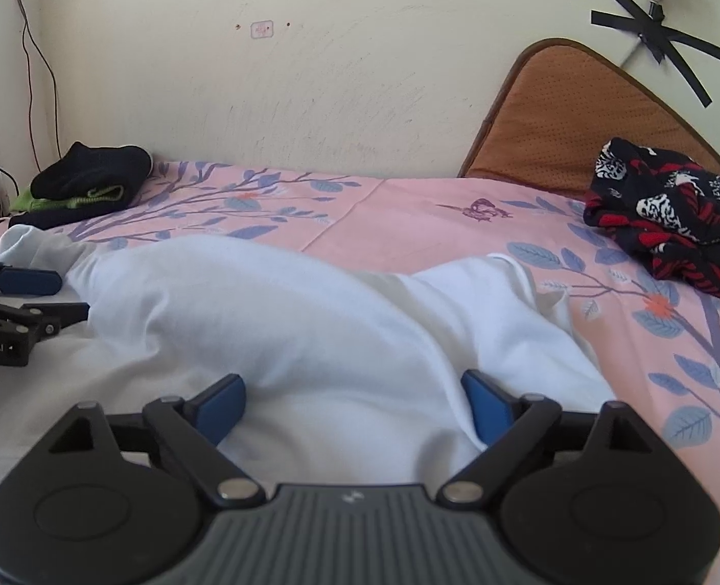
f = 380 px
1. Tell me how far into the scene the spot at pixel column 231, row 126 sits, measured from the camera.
Depth: 50.1 cm.
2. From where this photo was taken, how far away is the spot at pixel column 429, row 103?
41.9 cm.
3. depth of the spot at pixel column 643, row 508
Roughly 4.2 cm from the viewpoint.
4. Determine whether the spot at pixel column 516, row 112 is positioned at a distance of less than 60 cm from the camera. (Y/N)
Y
